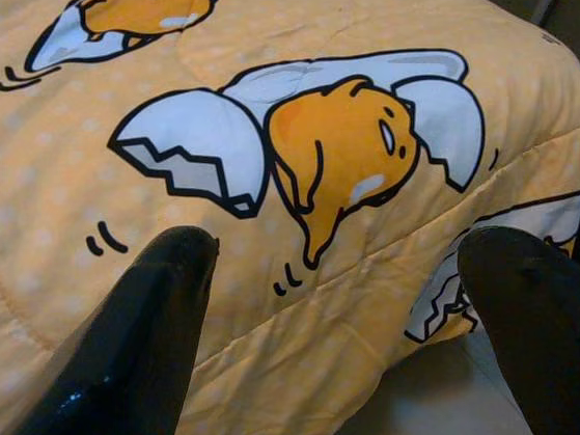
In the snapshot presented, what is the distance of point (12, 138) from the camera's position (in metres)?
0.275

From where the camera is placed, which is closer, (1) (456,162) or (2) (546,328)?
(2) (546,328)

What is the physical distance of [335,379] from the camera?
1.366 ft

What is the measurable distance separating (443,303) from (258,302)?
245 millimetres

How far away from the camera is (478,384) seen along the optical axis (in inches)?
32.33

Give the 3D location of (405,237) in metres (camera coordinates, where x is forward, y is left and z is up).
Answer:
(0.382, -0.105, -0.018)

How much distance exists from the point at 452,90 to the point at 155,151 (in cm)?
27.7

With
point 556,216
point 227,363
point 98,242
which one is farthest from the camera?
point 556,216

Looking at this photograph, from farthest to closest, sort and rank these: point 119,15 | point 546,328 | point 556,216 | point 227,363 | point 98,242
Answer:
1. point 556,216
2. point 119,15
3. point 227,363
4. point 98,242
5. point 546,328

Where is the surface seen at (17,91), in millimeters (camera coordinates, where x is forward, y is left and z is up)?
(303, 193, 89)

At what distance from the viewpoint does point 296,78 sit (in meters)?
0.363

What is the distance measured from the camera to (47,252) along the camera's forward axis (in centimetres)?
24.6

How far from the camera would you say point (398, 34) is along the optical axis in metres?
0.431

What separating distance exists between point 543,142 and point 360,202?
0.791ft

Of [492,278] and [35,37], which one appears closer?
[492,278]

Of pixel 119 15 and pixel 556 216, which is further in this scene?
pixel 556 216

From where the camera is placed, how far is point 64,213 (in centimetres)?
25.5

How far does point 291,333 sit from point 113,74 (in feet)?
0.834

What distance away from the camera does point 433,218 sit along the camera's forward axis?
0.386m

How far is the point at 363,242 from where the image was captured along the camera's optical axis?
0.361m

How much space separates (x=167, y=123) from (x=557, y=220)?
0.433 meters

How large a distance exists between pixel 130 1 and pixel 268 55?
0.156 meters

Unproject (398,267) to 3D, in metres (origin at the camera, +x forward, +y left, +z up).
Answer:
(0.395, -0.103, -0.047)
